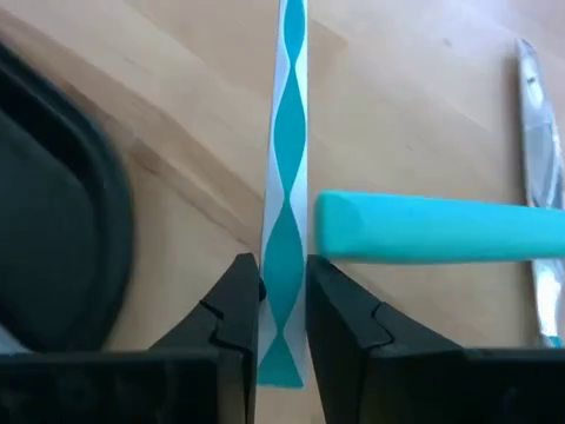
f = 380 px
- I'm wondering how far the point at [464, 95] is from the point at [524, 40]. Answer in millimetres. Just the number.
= 33
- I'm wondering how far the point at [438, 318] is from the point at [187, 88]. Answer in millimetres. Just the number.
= 134
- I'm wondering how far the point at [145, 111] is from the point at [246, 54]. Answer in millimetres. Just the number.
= 50
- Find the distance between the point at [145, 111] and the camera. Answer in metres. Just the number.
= 0.159
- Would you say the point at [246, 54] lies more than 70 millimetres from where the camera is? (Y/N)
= Y
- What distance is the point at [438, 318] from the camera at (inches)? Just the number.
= 5.5
